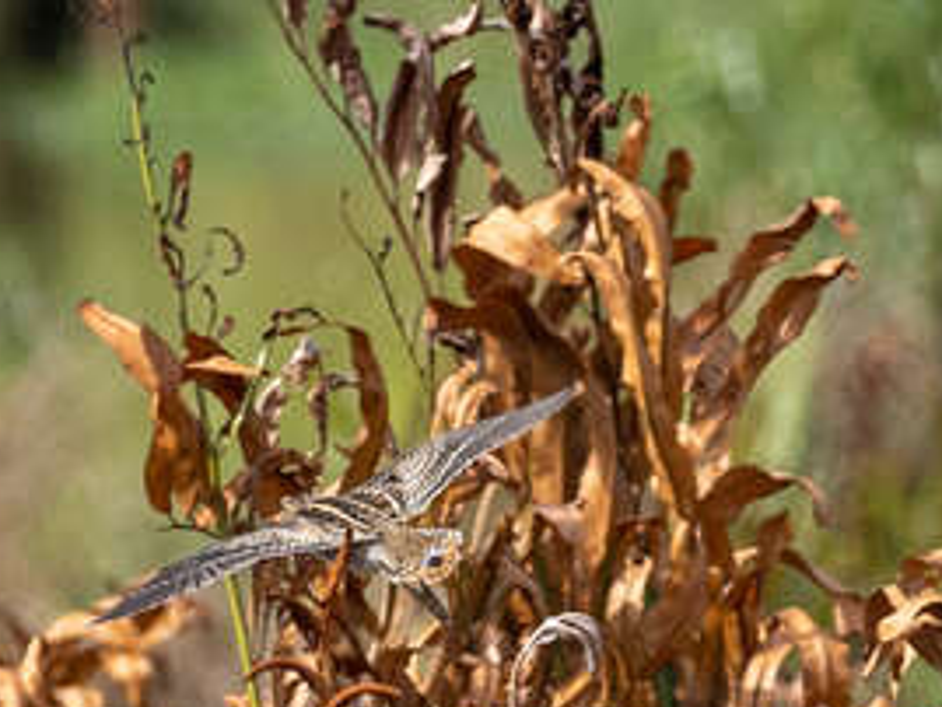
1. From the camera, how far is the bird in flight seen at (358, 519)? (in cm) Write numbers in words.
Two hundred forty-six centimetres.
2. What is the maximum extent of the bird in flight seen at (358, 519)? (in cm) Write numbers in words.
Thirty-eight centimetres.
